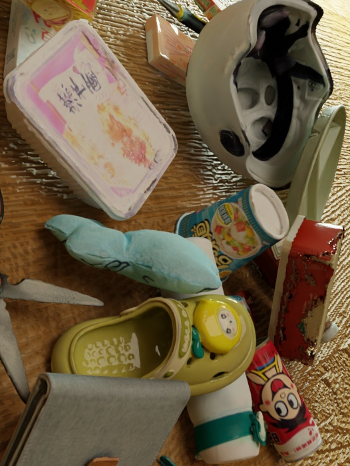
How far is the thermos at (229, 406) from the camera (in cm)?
62.1
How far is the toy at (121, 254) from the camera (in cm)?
57.1
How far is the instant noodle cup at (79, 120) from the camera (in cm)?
61.5
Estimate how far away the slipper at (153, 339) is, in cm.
53.2
